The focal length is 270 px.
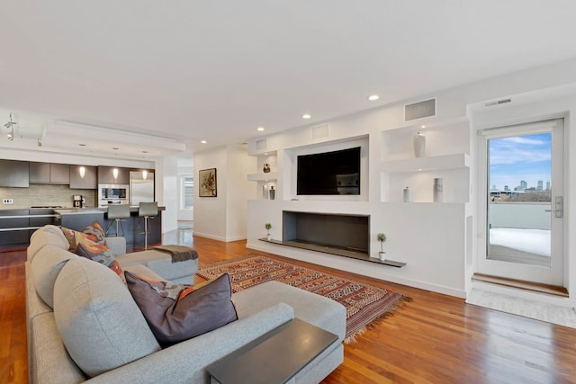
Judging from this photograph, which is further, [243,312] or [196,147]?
[196,147]

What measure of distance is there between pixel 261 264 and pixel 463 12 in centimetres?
403

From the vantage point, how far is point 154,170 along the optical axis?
28.0 feet

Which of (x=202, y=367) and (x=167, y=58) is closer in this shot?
(x=202, y=367)

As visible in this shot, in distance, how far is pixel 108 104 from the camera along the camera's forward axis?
3.93 metres

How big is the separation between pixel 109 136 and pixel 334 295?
5294mm

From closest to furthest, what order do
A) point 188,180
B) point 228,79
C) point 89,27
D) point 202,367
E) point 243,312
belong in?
point 202,367 → point 243,312 → point 89,27 → point 228,79 → point 188,180

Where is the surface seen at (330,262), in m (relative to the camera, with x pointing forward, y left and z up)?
(4.50, -0.72, -1.19)

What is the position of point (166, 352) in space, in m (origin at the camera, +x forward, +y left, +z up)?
(0.98, 0.45, -0.59)

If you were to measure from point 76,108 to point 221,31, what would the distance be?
3251mm

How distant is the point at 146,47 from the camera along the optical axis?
7.97ft

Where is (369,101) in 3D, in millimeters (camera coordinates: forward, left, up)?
(3768, -1153, 1286)

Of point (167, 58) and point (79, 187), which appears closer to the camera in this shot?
point (167, 58)

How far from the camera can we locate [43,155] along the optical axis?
6.87m

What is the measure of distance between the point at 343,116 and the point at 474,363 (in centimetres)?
360

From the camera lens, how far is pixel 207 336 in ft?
3.57

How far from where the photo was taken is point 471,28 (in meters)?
2.16

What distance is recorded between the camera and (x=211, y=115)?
4.49 m

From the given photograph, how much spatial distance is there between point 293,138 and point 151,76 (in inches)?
111

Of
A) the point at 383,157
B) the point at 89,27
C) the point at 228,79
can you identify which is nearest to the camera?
the point at 89,27

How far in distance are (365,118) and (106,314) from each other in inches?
160

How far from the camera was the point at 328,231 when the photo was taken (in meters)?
4.99

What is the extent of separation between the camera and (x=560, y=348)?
215 centimetres
